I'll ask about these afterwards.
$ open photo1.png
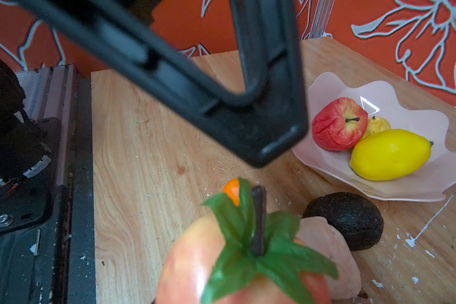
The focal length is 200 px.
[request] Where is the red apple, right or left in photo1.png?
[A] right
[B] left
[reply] [A] right
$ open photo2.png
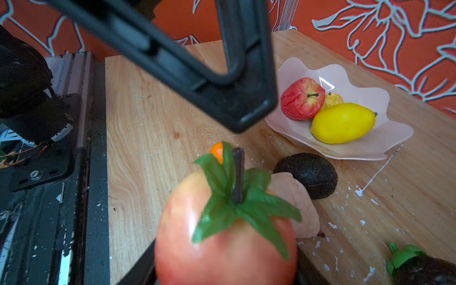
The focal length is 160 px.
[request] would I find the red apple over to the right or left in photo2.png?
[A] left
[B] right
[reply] [B] right
